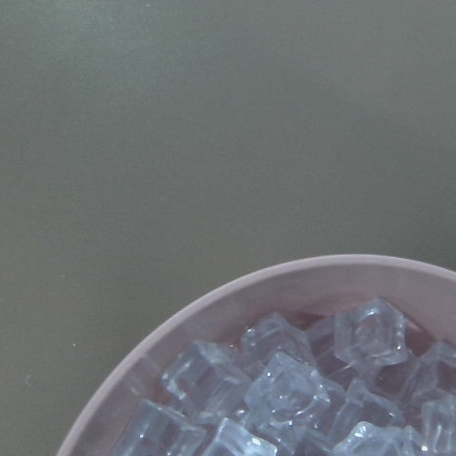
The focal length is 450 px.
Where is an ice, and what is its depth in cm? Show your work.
Position in the image: (206, 384)
Endpoints: (179, 356), (234, 408)
Size in pixels = √((234 − 179)² + (408 − 356)²) = 76 px
Real size ≈ 2.9 cm
Distance from the camera = focal length × real size ÷ size in pixels = 450 × 2.9 ÷ 76 = 17.2 cm
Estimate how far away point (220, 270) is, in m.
0.244
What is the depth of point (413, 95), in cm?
28.4
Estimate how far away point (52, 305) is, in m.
0.231
